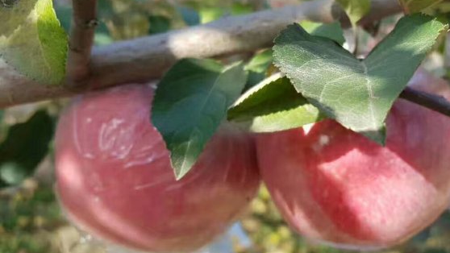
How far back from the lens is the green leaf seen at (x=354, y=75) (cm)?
The camera is 29.2 centimeters from the green leaf seen at (x=354, y=75).
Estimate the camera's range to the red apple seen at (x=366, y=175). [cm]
38.1 centimeters.
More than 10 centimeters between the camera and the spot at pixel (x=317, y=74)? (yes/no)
Yes.
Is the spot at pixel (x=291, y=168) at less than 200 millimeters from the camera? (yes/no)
No.
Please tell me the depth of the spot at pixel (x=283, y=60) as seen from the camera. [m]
The spot at pixel (x=283, y=60) sits about 0.296 meters away.
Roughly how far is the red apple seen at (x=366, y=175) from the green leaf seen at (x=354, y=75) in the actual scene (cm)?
Straight line: 9.9 centimeters.
